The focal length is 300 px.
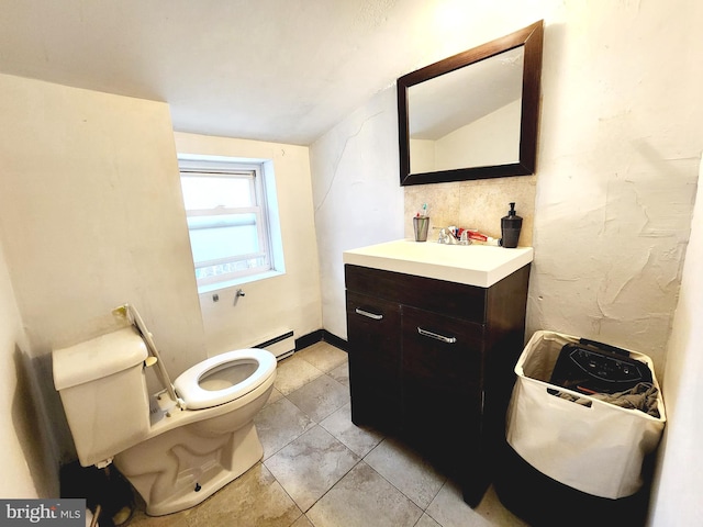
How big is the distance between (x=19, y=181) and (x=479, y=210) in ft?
6.01

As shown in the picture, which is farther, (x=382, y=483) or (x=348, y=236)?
(x=348, y=236)

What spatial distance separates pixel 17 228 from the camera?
3.55 feet

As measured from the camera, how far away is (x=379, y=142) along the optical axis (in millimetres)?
1688

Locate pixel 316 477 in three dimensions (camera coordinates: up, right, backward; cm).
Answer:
(-91, -15, -126)

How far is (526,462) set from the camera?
993mm

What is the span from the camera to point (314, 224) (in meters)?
2.25

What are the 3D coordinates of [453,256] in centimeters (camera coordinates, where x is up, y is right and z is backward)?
(3, 42, -124)

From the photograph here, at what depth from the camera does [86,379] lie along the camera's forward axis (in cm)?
86

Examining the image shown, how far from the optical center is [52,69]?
1.03 meters

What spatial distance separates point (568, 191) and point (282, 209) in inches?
63.0

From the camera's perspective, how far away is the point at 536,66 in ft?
3.65

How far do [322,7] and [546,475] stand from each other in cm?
172

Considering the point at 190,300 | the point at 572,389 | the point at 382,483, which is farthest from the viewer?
the point at 190,300

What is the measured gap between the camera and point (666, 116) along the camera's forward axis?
3.03ft

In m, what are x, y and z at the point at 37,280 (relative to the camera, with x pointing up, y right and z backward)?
(-0.07, -1.20, -1.13)

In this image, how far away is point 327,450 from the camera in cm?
139

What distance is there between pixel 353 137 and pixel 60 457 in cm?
208

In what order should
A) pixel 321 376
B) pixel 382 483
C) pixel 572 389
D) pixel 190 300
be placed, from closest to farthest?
pixel 572 389
pixel 382 483
pixel 190 300
pixel 321 376

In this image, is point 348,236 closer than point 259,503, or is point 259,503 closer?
point 259,503

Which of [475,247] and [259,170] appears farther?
[259,170]

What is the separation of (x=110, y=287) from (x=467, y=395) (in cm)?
152

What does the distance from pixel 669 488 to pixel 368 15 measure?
5.35ft
